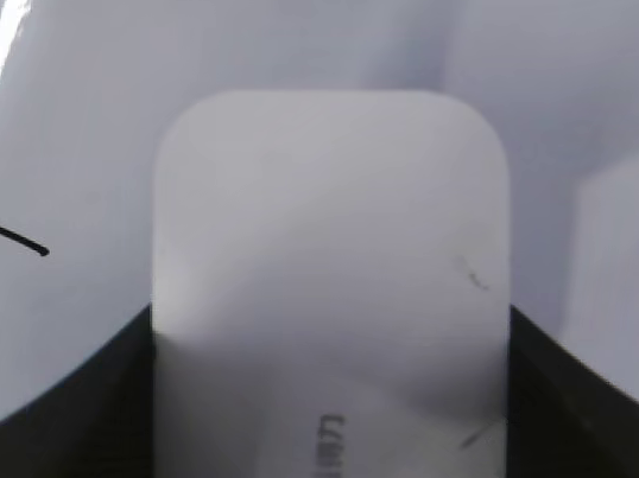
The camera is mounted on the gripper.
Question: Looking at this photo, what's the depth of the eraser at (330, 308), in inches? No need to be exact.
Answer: about 4 in

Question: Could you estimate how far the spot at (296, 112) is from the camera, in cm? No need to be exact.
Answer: about 10 cm

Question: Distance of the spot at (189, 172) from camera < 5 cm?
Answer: no

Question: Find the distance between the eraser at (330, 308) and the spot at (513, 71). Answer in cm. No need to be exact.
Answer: about 10 cm

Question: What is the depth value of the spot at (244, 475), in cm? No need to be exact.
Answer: about 10 cm

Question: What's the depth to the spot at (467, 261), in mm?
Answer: about 98 mm

